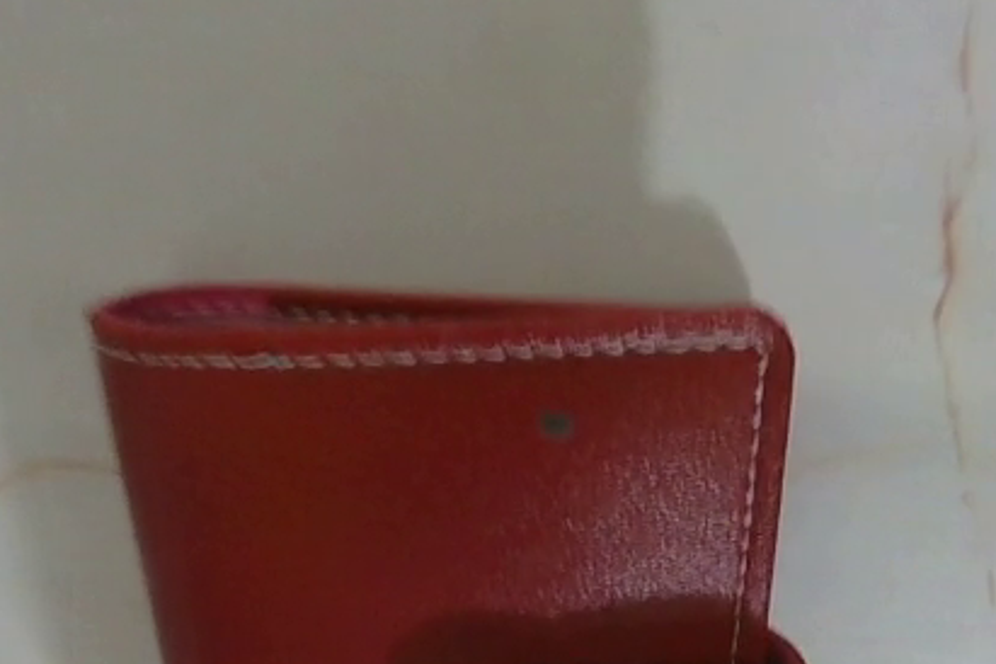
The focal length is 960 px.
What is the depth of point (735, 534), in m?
0.100
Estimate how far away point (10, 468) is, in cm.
12.6
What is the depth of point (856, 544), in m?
0.117
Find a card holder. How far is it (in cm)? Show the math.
Position in the image: (447, 611)
Endpoints: (164, 662), (777, 634)
Size in pixels = sqrt((777 - 164)^2 + (662 - 634)^2) = 614 px
Physical size ≈ 7.1 cm
Depth = focal length * physical size / size in pixels = 960 * 7.1 / 614 = 11.1 cm
